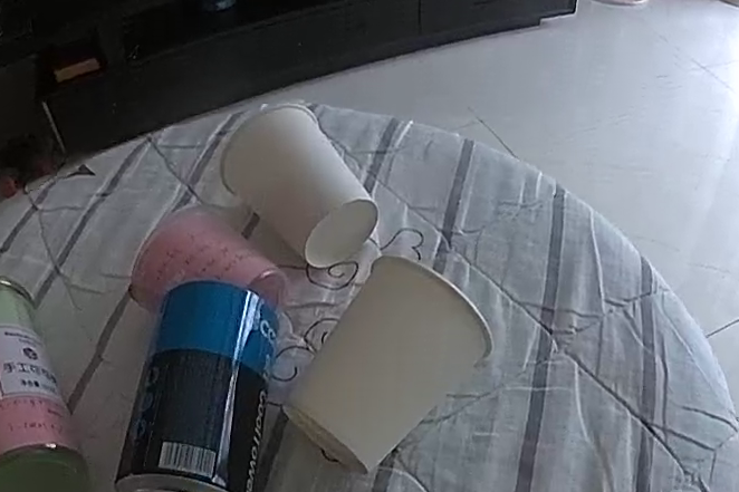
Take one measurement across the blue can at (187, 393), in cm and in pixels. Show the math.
Real span ≈ 6.0 cm
Edges: (142, 382), (265, 412)
Span in the image = √((265 - 142)² + (412 - 382)²) = 127 px
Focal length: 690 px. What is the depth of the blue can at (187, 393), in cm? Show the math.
Depth = focal length × real span / span in the image = 690 × 6.0 / 127 = 32.6 cm
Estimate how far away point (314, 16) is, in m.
1.648
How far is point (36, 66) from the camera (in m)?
1.516
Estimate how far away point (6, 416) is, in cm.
28.7
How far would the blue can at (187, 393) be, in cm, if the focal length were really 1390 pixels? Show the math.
Depth = focal length × real span / span in the image = 1390 × 6.0 / 127 = 65.7 cm
